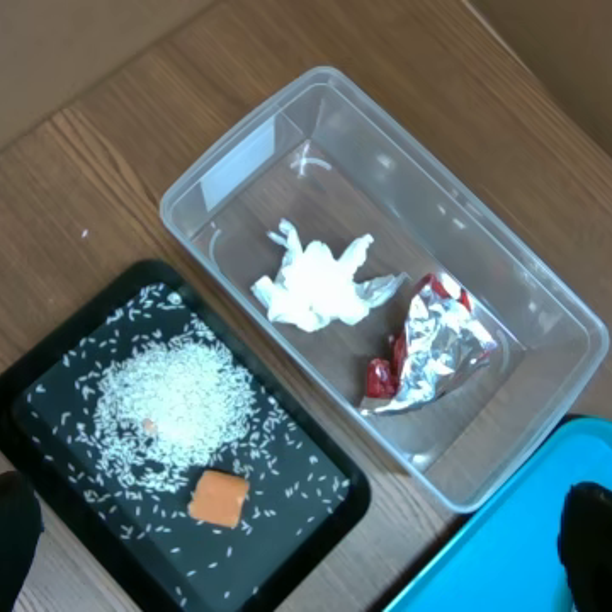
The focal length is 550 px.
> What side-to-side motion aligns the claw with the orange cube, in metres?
0.066 left
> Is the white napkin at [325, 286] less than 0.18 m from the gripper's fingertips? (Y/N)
N
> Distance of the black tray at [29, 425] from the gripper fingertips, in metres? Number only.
0.420
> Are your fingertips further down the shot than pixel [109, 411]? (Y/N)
Y
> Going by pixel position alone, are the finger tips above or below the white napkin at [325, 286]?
below
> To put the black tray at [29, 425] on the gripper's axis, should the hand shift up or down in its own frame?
down
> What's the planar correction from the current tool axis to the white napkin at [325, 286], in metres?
0.020 right, 0.114 down
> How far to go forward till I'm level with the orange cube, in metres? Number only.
0.251
